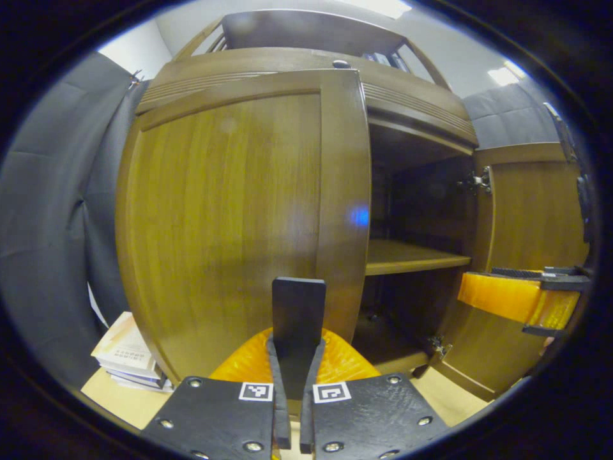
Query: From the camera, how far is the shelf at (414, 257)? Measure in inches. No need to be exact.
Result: about 13 in
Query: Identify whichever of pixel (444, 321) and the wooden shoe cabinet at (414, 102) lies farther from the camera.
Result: pixel (444, 321)
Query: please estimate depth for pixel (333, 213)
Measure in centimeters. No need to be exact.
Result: about 14 cm
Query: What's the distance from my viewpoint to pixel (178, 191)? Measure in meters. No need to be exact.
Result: about 0.14 m
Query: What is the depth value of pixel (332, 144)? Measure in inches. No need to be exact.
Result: about 5 in
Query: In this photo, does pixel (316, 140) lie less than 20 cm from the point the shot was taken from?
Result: yes
